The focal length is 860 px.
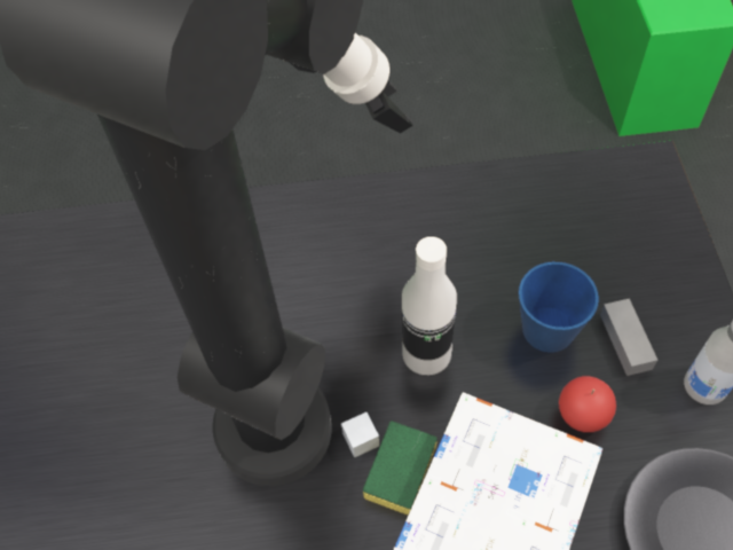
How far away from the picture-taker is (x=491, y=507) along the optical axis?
89.3 cm

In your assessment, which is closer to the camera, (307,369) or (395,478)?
(307,369)

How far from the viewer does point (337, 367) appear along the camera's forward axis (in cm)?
105.2

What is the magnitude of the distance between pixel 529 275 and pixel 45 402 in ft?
1.98

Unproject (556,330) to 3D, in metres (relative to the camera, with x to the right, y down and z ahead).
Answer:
(0.217, 0.063, 0.977)

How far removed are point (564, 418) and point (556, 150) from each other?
142.7 cm

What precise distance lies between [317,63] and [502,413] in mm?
439

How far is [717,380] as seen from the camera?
95.5 cm

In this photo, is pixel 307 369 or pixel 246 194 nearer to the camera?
pixel 246 194

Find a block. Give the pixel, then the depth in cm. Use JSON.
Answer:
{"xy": [628, 337], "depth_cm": 102.8}

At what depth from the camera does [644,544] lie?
2.992ft

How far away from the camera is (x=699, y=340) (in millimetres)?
1051

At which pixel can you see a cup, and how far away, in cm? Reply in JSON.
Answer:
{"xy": [556, 305], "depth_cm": 107.3}

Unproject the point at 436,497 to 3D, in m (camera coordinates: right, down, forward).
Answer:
(0.074, 0.234, 0.900)

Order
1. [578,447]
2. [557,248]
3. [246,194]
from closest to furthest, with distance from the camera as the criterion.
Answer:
[246,194] < [578,447] < [557,248]

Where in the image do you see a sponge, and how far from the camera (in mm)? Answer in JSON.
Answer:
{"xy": [400, 468], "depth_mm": 952}

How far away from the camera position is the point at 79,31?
17.75 inches

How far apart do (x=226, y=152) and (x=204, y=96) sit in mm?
86

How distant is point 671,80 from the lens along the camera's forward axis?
7.028 ft

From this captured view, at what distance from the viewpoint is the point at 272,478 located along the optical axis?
950mm

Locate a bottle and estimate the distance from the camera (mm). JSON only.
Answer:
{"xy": [428, 311], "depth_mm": 917}
